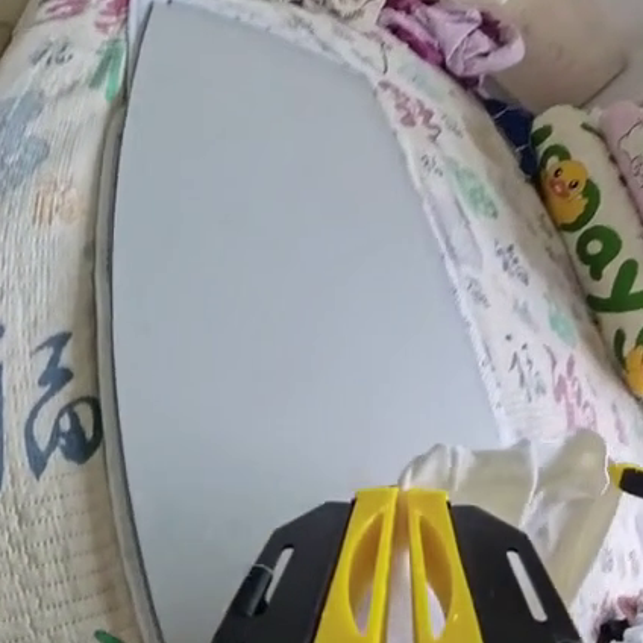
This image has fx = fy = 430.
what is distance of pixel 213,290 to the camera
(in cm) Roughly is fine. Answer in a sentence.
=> In camera coordinates, pixel 213,290 has a depth of 43 cm.
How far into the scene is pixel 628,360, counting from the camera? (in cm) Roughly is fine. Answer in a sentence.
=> Pixel 628,360 appears at a camera distance of 118 cm.
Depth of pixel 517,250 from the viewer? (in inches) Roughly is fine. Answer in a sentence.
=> From the viewpoint of this photo, pixel 517,250 is 41 in away.
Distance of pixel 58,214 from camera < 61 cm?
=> yes
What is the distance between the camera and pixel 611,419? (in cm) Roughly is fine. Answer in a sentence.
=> Looking through the camera, pixel 611,419 is about 100 cm away.
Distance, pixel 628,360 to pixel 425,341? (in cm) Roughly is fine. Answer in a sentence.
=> Measured point to point, pixel 628,360 and pixel 425,341 are 103 cm apart.
